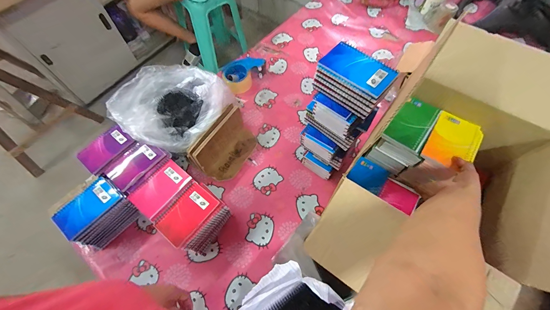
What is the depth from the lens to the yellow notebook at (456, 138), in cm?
51.9
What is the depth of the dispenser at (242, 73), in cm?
89.8
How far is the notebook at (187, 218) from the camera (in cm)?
58.2
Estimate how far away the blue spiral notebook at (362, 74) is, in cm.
47.9
